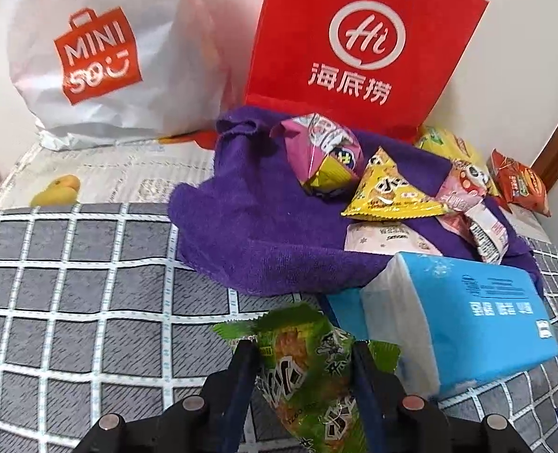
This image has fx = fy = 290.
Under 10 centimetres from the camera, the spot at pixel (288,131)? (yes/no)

no

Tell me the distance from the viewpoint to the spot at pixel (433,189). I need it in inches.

About 13.0 inches.

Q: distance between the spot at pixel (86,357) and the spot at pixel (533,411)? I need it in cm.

Somewhere around 35.9 centimetres.

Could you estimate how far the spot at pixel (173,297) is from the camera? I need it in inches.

Around 6.7 inches.

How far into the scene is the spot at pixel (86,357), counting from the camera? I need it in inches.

Depth: 5.1 inches.

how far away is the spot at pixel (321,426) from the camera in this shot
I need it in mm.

93 millimetres.

